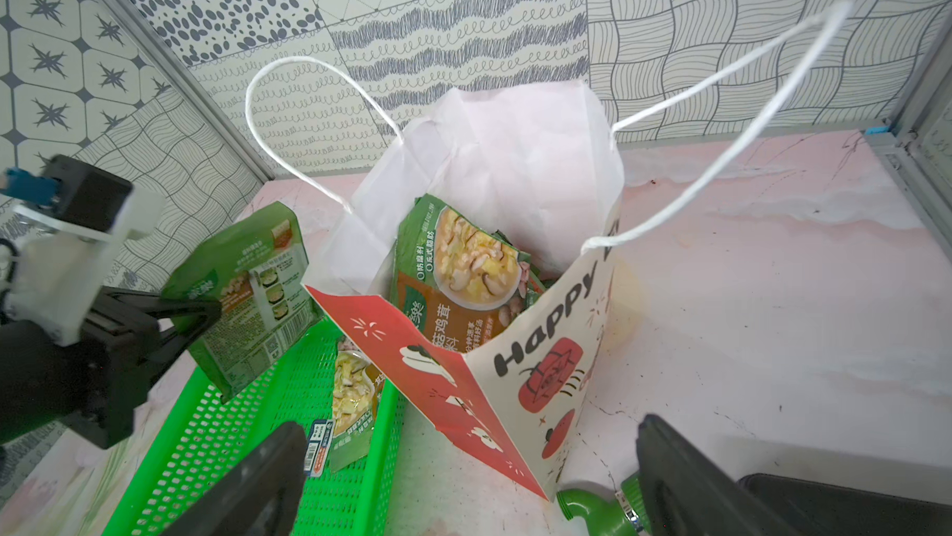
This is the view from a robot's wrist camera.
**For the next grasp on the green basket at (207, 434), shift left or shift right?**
Left.

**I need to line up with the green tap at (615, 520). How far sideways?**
Right 115 mm.

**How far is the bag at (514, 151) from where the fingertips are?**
Around 247 mm.

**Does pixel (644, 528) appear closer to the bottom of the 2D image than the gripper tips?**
Yes.

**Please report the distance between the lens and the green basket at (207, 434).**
Around 391 mm.

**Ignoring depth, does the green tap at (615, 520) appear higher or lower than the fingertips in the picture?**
Lower.

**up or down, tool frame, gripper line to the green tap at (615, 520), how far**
Down 221 mm.

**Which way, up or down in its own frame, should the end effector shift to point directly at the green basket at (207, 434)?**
Down.

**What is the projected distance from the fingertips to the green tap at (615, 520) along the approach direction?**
Around 91 mm.

